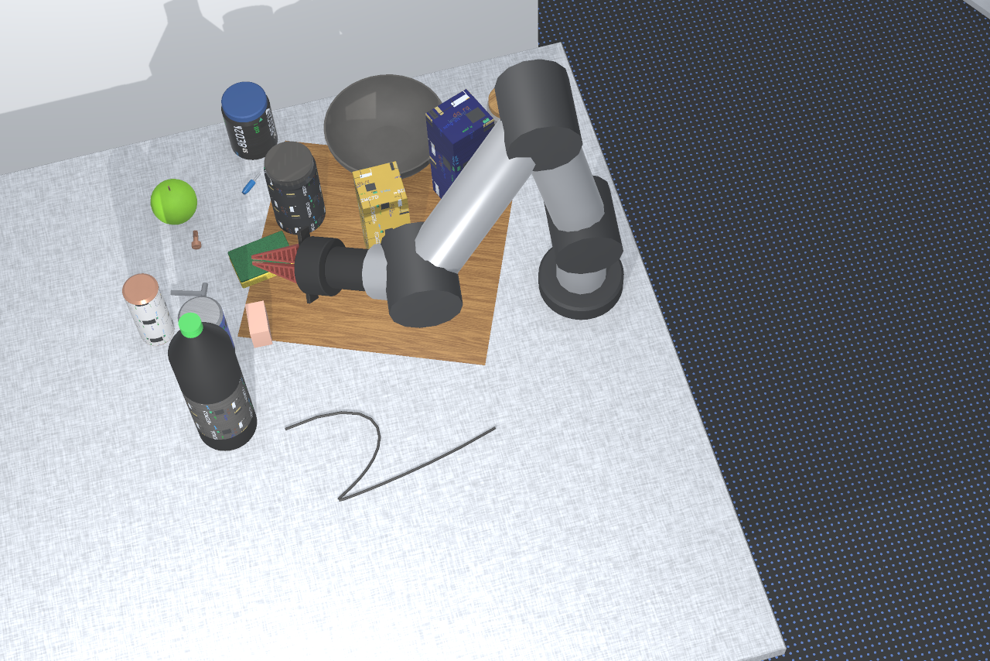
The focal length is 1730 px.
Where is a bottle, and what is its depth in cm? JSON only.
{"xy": [212, 383], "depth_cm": 235.4}
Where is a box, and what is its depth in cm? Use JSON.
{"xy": [380, 201], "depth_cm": 250.2}
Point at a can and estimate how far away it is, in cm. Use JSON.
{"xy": [148, 309], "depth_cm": 252.7}
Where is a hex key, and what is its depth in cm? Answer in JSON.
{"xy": [192, 292], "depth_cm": 265.9}
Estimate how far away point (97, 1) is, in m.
2.761
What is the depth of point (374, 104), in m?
2.806
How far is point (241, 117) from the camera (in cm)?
268.2
